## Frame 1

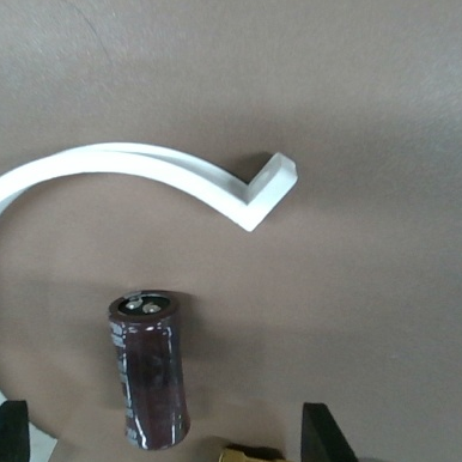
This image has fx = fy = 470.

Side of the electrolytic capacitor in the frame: left.
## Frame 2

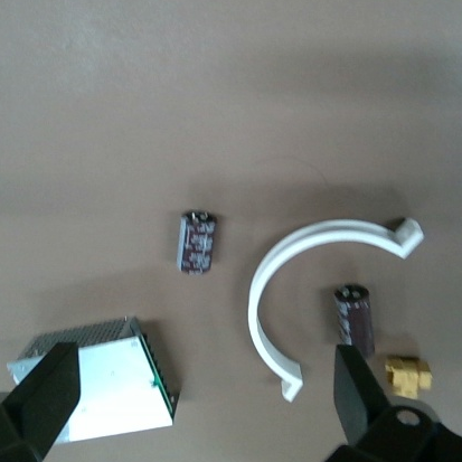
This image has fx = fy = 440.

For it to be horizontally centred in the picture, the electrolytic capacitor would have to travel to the left.
